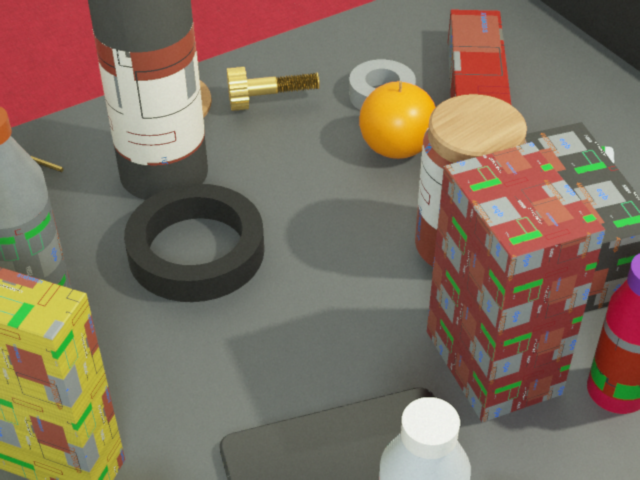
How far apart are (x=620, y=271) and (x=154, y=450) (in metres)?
0.358

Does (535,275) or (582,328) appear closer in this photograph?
(535,275)

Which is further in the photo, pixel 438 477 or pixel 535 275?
pixel 535 275

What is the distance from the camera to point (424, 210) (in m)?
0.807

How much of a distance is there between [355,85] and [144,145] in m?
0.222

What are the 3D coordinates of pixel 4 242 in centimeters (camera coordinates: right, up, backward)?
(-21.5, -0.2, -72.9)

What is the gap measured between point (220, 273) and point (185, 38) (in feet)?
0.587

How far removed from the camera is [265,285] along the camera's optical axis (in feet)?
2.714

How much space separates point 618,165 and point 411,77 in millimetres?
203

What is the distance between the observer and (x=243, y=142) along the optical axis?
3.114 feet

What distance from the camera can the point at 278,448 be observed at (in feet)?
2.335

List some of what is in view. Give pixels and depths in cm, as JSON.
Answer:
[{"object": "box", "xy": [510, 278], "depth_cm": 63.3}]

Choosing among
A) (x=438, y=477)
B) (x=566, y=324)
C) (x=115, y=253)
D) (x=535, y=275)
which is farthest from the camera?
(x=115, y=253)

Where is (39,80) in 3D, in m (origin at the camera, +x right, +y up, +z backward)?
(-0.534, 0.304, -2.035)

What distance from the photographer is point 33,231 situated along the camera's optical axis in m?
0.733

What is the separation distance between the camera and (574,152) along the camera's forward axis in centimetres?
82.2

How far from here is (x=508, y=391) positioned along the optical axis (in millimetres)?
720

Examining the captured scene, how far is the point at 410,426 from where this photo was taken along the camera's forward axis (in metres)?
0.560
